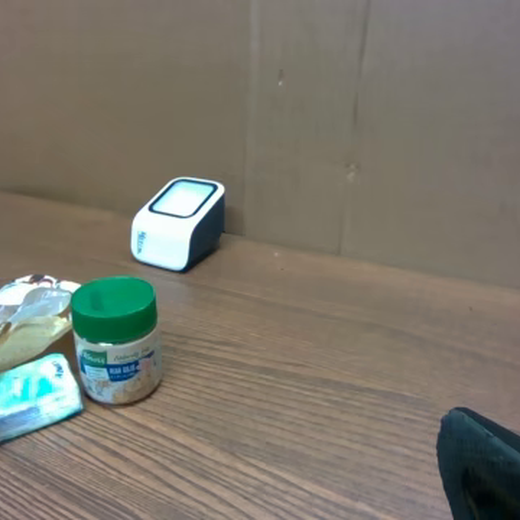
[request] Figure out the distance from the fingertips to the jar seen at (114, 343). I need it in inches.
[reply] 10.4 inches
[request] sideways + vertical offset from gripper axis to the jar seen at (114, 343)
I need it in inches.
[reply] 3.0 inches left and 5.1 inches down
